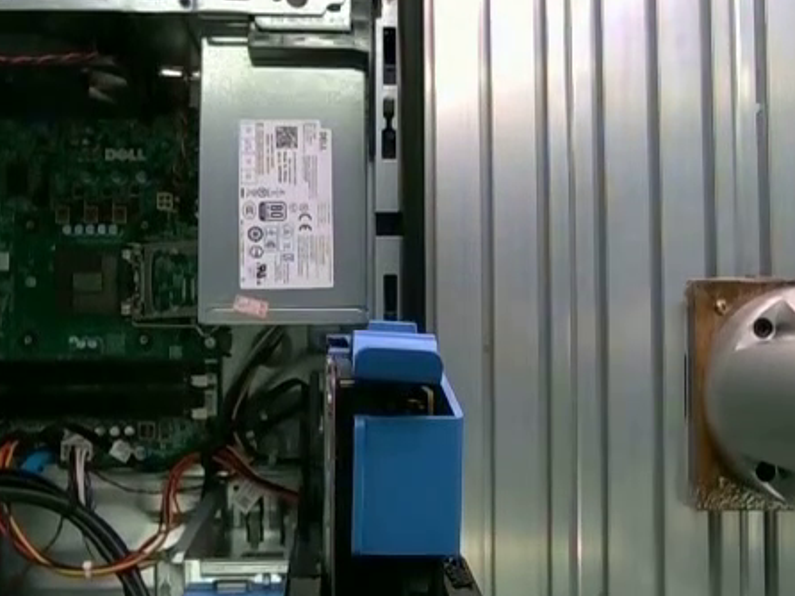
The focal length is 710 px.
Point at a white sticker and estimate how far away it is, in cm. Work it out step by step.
Pixel: (282, 154)
Edge pixels: (286, 122), (286, 288)
Span in pixels = 288 - 122 = 166 px
Physical span ≈ 7.6 cm
Depth = focal length × physical span / span in pixels = 710 × 7.6 / 166 = 32.5 cm
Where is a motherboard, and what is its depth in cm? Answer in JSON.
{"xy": [22, 286], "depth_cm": 45.4}
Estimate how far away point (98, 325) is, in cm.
45.4
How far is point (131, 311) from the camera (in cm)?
45.3
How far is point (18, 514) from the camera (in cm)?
46.3
